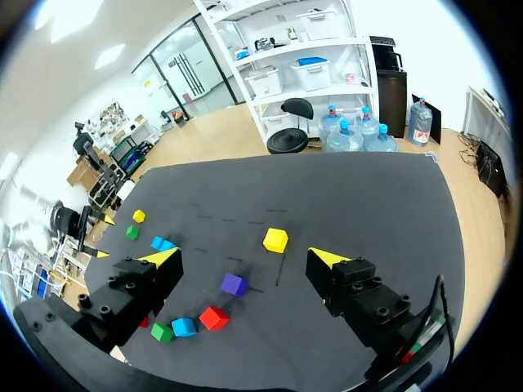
width of the yellow cube @ x=276, y=238 (centimeters): 3.6
